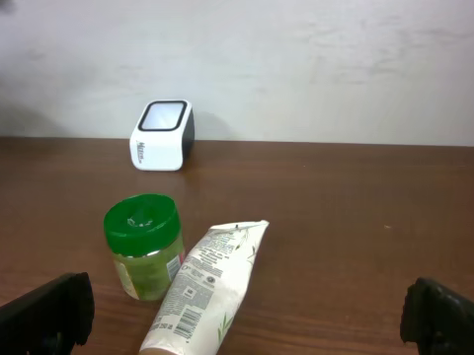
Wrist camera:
The barcode @ <190, 319> lies to the gripper's left.
Judging by the wrist camera, the tool tip reaches alignment with the barcode @ <190, 319> by moving down.
In the gripper's forward direction, the gap from the tips to the barcode @ <190, 319> measures 10 cm.
